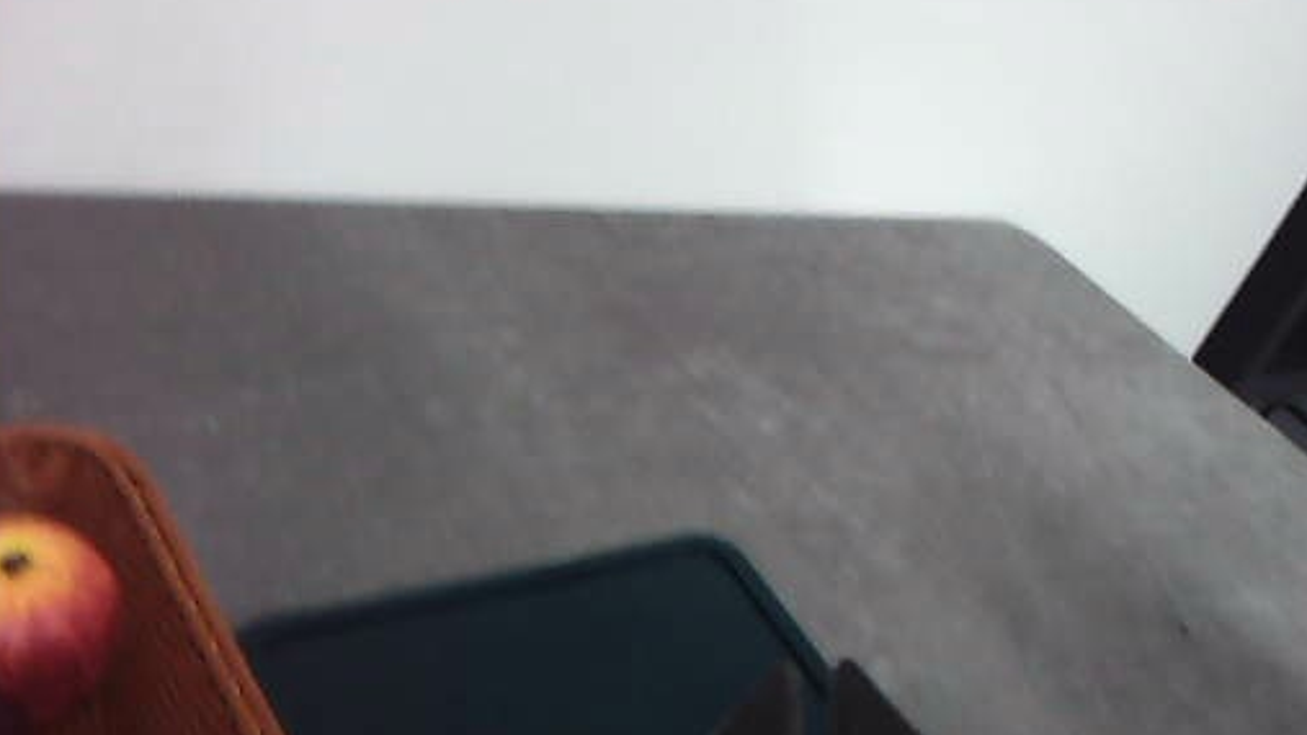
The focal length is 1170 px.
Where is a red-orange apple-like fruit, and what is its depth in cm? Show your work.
Pixel: (42, 589)
Edges: (46, 519), (46, 720)
Apparent size = 720 − 519 = 201 px
Physical size ≈ 7.0 cm
Depth = focal length × physical size ÷ apparent size = 1170 × 7.0 ÷ 201 = 40.7 cm
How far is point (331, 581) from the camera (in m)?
0.55
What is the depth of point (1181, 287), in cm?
160.7
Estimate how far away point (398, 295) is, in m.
0.75
